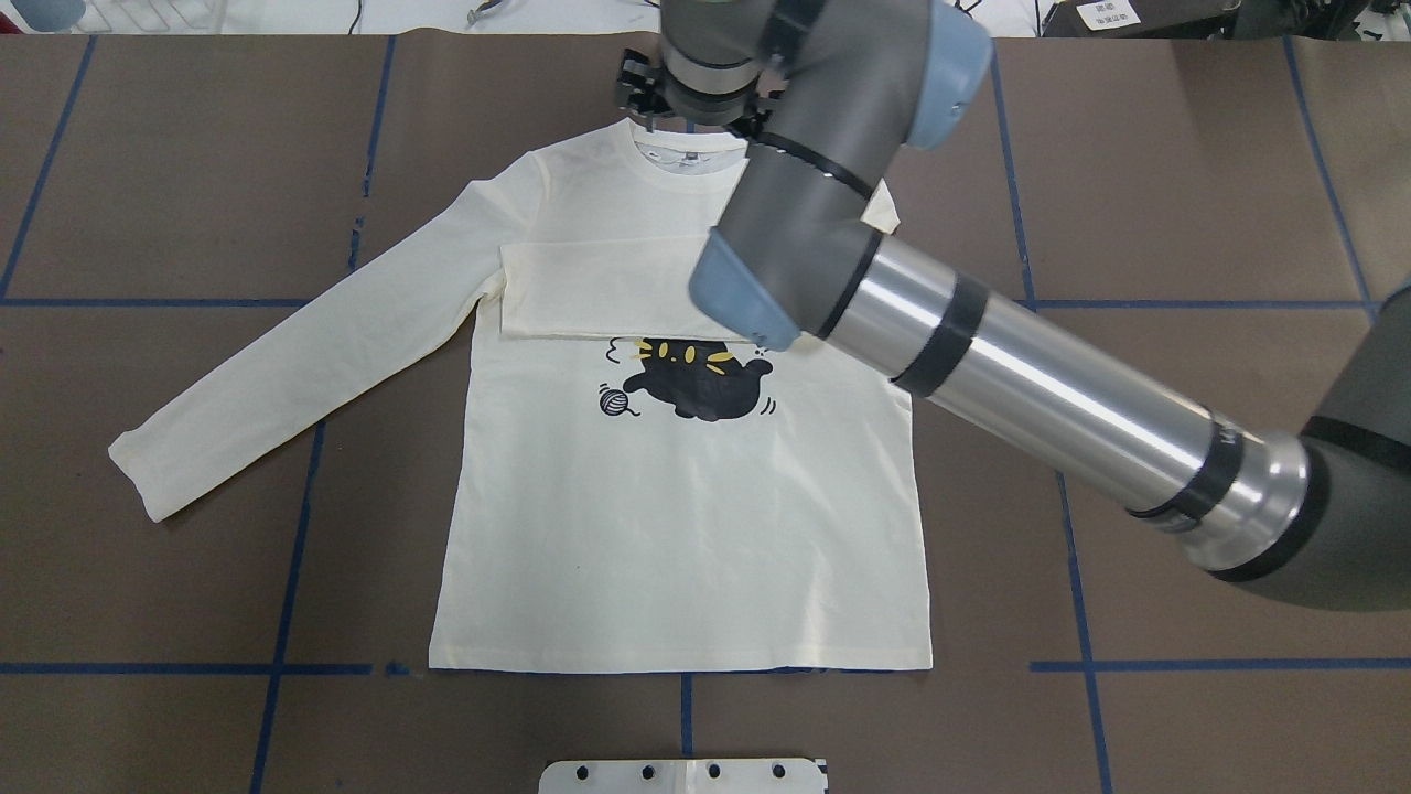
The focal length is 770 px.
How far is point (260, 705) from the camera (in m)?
0.74
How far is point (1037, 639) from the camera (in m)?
0.77
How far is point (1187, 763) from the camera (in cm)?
73.3
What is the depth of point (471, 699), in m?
0.74
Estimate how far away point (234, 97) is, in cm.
99.2
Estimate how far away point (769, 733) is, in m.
0.74
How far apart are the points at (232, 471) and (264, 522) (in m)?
0.07
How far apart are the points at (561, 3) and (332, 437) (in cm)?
77.3
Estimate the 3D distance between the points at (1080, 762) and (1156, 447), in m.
0.45
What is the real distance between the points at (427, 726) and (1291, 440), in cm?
73.0
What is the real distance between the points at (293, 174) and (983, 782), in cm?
102.5
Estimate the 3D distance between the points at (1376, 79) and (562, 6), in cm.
114.6
